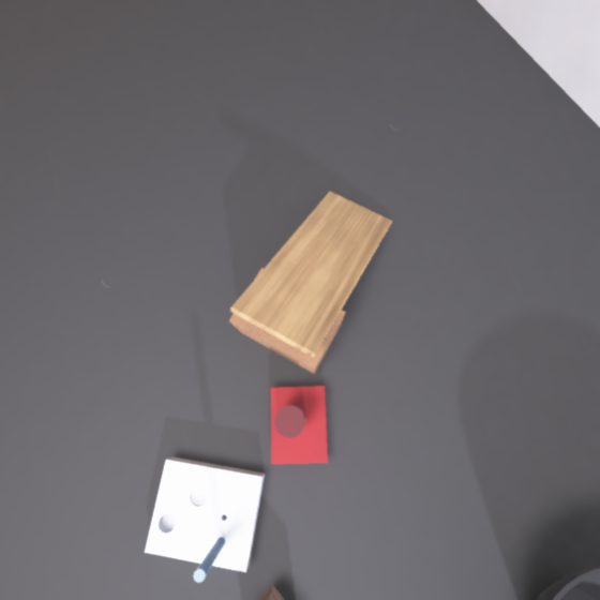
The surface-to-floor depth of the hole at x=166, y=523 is 0.009m.
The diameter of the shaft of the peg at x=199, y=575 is 0.008m.
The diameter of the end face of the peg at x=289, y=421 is 0.027m.
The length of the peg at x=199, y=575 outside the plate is 0.066m.
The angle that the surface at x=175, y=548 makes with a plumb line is 90 deg.
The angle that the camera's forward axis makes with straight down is 15 deg.
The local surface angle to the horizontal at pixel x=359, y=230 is 25 deg.
